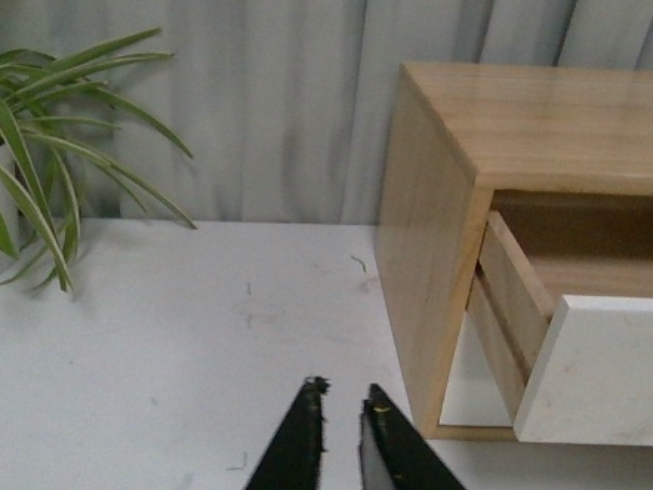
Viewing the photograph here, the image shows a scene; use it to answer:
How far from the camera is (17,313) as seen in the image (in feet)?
1.690

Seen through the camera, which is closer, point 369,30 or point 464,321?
point 464,321

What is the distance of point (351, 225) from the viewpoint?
0.710 meters

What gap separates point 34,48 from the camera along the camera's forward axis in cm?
57.0

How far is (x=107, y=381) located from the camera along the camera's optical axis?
1.493 feet

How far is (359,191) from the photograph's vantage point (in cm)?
67.5

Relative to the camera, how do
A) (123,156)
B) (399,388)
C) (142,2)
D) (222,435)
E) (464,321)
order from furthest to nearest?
(123,156)
(142,2)
(399,388)
(222,435)
(464,321)

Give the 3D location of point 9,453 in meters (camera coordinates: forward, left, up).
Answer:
(0.385, 0.218, -0.144)

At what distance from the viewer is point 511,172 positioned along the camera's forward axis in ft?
1.075

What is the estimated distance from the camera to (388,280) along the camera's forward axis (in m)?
0.570

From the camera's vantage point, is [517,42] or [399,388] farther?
[517,42]

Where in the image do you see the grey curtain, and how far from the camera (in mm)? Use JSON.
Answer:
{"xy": [280, 25], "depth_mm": 575}

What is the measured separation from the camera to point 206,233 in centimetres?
67.4

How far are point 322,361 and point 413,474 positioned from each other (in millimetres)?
429

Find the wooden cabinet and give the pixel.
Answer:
(428, 234)

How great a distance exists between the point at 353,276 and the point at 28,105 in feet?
1.188

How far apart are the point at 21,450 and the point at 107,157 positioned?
31.6 centimetres

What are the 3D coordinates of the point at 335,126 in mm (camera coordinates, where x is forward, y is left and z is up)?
(637, -9, 126)

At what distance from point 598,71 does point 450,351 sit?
0.320 metres
